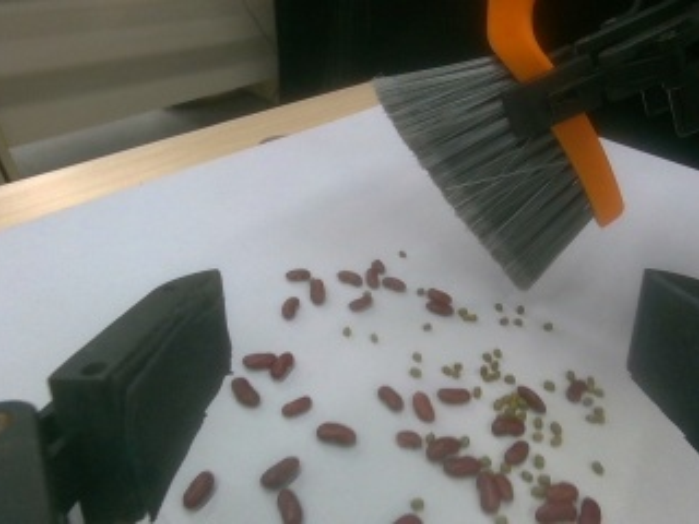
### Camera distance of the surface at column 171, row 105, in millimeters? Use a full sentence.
From the viewpoint of this photo, the surface at column 171, row 105 is 1469 mm away.

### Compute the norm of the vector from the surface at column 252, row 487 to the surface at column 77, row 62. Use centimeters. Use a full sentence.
The Euclidean distance from the surface at column 252, row 487 to the surface at column 77, row 62 measures 139.2 cm.

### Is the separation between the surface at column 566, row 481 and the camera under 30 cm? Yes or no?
Yes

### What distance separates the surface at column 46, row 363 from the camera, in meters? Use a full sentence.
The range from the camera to the surface at column 46, row 363 is 0.239 m.

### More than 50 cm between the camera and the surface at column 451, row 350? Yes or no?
No

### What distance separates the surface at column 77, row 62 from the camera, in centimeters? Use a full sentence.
The camera is separated from the surface at column 77, row 62 by 125.8 cm.

